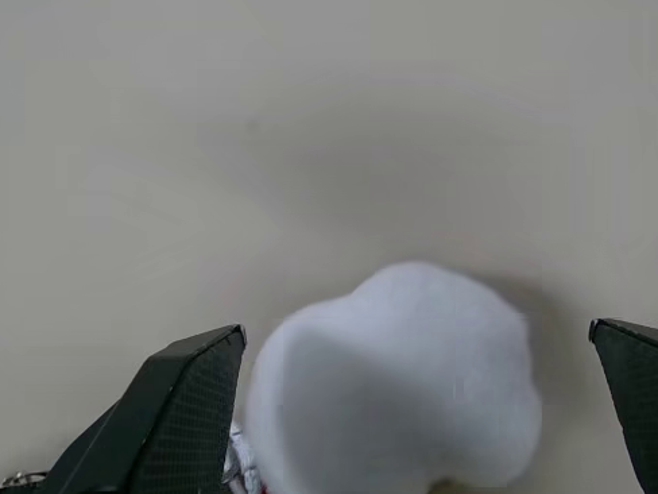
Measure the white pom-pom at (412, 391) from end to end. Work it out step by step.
Physical size ~ 6.3 cm
Endpoints: (257, 466), (527, 337)
Size in pixels = sqrt((527 - 257)**2 + (466 - 337)**2) = 299 px
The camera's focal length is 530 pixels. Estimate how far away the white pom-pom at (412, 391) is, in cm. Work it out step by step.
Depth = focal length * physical size / size in pixels = 530 * 6.3 / 299 = 11.2 cm
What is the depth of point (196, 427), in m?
0.078
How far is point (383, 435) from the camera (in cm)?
10.6
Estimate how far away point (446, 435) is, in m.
0.106
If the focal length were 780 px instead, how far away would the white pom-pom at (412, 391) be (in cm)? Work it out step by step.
Depth = focal length * physical size / size in pixels = 780 * 6.3 / 299 = 16.4 cm
